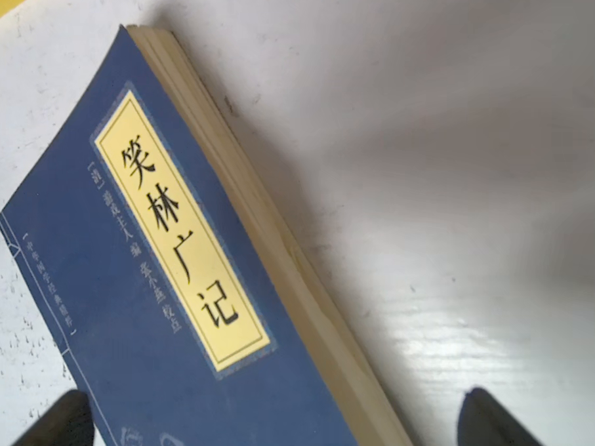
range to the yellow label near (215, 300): 15 centimetres
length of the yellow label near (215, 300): 9 centimetres
